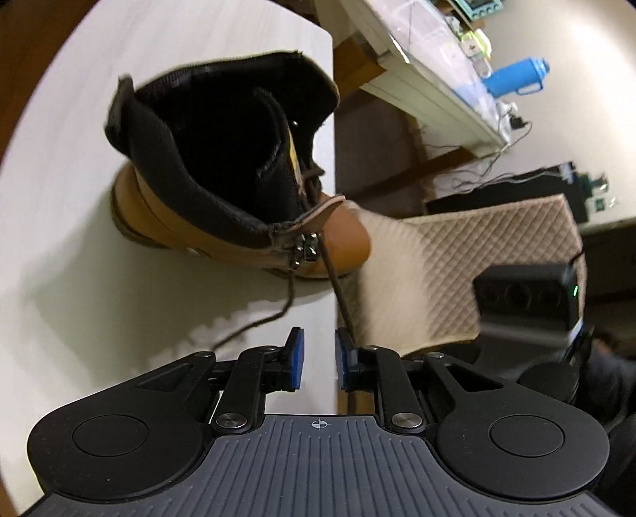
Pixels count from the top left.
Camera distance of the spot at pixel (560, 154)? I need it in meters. Maybe 1.018 m.
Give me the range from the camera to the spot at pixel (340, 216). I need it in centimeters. Its depth is about 30.6 cm.
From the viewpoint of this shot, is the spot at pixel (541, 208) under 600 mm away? no
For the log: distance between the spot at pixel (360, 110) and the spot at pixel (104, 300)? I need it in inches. My estimate is 66.2 in.
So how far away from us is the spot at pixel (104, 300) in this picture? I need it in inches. Roughly 7.9 in.
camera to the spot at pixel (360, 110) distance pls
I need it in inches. Estimated at 61.3 in.
